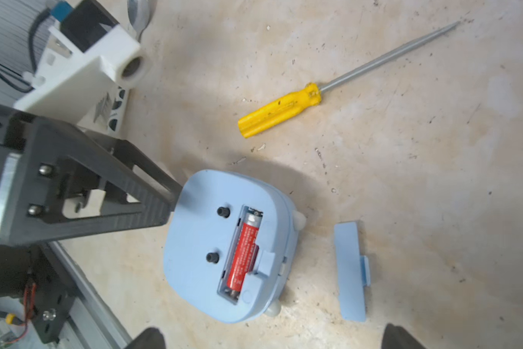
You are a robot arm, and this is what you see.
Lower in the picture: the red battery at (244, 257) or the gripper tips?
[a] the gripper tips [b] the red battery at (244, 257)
a
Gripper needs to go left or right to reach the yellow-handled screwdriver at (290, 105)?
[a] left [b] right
b
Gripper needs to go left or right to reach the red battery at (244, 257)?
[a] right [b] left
b
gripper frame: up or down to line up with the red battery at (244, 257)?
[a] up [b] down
b
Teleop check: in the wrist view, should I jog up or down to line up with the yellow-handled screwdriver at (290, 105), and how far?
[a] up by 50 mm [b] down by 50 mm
a
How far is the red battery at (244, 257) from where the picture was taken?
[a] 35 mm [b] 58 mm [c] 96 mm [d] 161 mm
d
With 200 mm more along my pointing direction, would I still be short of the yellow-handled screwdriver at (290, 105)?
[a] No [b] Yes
a
